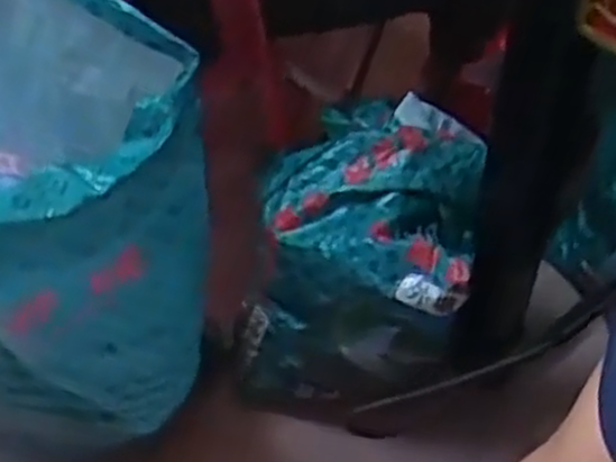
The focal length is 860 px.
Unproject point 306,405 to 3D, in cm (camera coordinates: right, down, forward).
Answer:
(-0.1, 22.2, 109.3)

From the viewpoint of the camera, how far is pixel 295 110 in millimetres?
1535

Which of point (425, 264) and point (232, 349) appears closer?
point (425, 264)

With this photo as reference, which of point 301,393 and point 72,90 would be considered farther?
point 301,393

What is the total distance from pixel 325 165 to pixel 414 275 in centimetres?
17.1

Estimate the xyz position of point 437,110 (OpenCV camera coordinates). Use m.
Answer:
(0.155, -0.144, 1.030)

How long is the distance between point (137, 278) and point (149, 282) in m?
0.02

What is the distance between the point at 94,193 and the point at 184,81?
0.375 feet

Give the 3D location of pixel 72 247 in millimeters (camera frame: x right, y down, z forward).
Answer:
(-171, 12, 635)

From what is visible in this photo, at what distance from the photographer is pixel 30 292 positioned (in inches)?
25.63

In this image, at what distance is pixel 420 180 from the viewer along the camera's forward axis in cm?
94.7

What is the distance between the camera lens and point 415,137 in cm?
97.1

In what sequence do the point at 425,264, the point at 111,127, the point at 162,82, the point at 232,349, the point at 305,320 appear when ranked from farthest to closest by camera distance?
the point at 232,349
the point at 305,320
the point at 425,264
the point at 111,127
the point at 162,82

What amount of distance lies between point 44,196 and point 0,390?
0.34 metres

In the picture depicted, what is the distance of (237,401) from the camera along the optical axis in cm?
115.3

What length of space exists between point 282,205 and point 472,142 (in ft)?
0.82

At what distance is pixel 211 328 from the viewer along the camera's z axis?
1.17 m

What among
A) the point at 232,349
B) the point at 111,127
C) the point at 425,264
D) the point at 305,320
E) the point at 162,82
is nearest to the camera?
the point at 162,82

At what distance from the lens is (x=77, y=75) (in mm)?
759

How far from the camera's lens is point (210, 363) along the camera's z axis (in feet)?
3.74

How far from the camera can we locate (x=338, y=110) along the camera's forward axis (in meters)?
1.03

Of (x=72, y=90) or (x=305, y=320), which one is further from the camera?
(x=305, y=320)

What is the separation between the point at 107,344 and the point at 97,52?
25.4 centimetres
